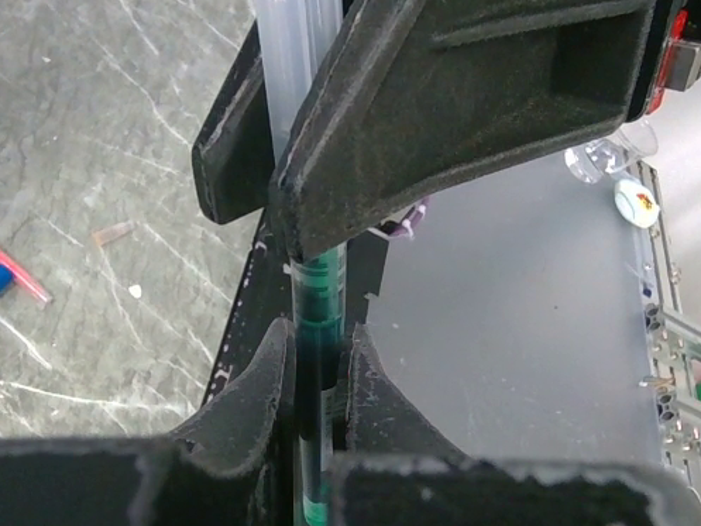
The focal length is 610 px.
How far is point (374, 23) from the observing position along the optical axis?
0.08 meters

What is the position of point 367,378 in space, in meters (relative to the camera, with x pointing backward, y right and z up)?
(-0.103, 0.003, -0.019)

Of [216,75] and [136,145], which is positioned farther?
[216,75]

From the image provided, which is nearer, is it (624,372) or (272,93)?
(272,93)

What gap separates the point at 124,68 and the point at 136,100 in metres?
0.04

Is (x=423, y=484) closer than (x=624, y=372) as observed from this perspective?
Yes

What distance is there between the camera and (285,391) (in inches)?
3.89

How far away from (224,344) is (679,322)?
23.38 inches

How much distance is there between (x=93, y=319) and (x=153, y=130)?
18.2cm

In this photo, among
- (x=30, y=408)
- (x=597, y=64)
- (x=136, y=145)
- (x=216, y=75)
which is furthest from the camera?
(x=216, y=75)

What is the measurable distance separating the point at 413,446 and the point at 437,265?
1.798ft

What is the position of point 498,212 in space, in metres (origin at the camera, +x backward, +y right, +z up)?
(-0.710, 0.173, 0.059)

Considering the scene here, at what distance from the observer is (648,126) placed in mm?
784

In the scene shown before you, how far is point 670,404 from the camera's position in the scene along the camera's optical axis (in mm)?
699

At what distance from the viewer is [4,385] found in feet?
1.25

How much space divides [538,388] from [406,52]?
22.91 inches

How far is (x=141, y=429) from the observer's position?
0.41 metres

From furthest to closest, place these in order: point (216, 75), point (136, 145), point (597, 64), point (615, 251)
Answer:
1. point (615, 251)
2. point (216, 75)
3. point (136, 145)
4. point (597, 64)

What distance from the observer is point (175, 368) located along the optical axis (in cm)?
44.1

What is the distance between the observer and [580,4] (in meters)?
0.10

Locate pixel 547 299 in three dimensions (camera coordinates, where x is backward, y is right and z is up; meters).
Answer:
(-0.685, 0.223, -0.041)

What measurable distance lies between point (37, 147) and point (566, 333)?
55.0cm

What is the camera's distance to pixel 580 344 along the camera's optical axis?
0.68 metres
